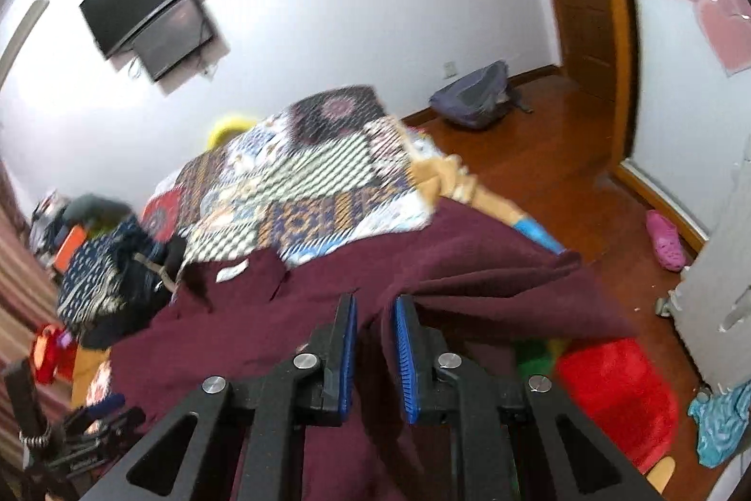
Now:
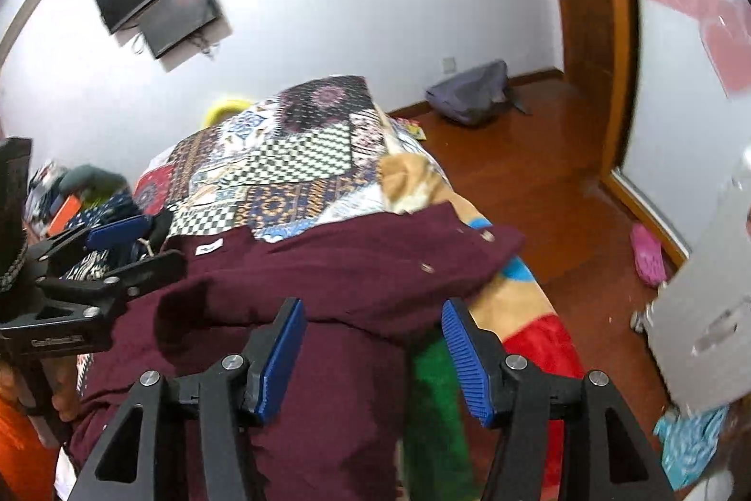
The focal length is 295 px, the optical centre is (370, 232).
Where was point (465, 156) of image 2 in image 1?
[475, 159]
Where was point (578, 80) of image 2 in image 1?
[576, 74]
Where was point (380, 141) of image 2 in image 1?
[400, 149]
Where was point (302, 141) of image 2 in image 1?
[318, 155]
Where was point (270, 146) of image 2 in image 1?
[284, 162]
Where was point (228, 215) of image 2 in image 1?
[249, 236]
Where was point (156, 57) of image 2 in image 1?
[153, 80]
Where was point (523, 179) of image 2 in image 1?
[535, 177]
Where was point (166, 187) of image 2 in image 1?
[176, 211]
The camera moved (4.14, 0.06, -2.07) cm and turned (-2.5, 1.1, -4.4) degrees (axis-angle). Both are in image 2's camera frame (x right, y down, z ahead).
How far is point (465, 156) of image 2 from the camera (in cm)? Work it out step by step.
Match in image 1: (475, 159)
Lens distortion: too large to triangulate
Depth ≈ 125.0 cm
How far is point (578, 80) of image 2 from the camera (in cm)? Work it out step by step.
Match in image 1: (576, 74)
Lens distortion: too large to triangulate
Depth ≈ 132.6 cm
